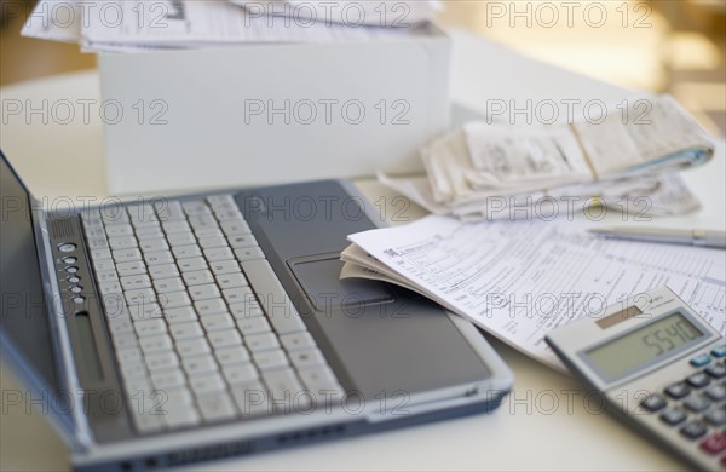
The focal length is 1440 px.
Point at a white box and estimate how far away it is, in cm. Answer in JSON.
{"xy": [271, 110], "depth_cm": 109.9}
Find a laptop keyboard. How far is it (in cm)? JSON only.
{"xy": [201, 316], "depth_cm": 85.9}
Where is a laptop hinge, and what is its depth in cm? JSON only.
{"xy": [61, 340], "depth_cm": 82.3}
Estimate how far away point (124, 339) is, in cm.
83.1
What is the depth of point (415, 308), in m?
0.88
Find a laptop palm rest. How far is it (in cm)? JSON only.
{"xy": [372, 309], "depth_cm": 87.9}
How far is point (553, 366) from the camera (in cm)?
86.0
